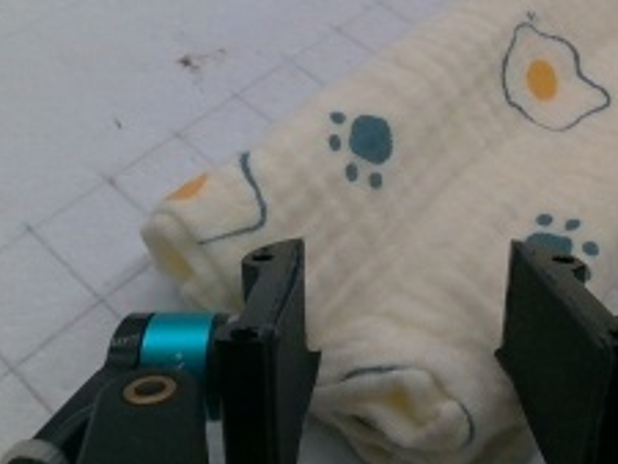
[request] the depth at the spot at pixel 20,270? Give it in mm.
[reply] 125 mm
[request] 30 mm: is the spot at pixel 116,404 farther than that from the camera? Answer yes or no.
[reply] yes
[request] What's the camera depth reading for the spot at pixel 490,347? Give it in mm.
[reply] 94 mm
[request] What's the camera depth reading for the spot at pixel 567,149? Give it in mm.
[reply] 130 mm
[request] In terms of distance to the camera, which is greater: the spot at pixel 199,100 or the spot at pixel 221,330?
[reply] the spot at pixel 199,100
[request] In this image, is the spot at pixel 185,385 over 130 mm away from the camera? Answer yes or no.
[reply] no
